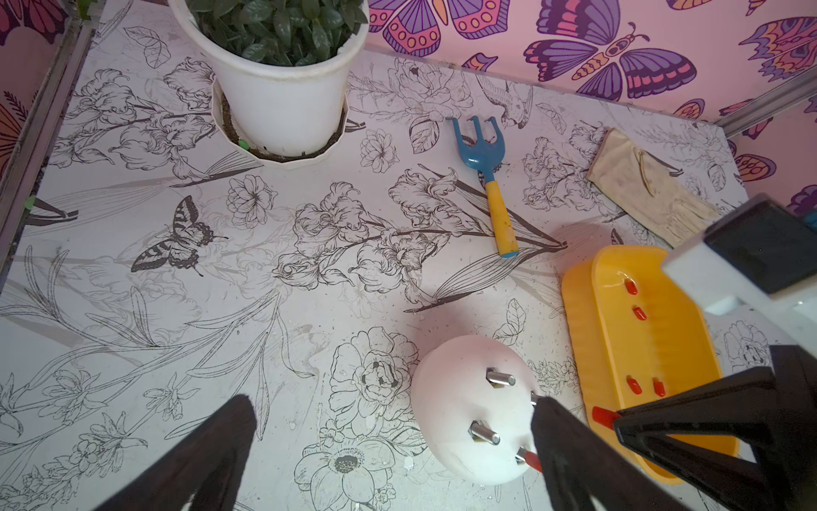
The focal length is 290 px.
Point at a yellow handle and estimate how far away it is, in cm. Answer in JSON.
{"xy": [503, 229], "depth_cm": 38.7}
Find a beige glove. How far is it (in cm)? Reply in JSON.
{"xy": [634, 179], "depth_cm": 50.1}
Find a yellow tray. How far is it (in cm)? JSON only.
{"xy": [622, 346], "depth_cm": 40.3}
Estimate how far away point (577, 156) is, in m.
0.490
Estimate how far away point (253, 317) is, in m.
0.307
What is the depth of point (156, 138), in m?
0.335
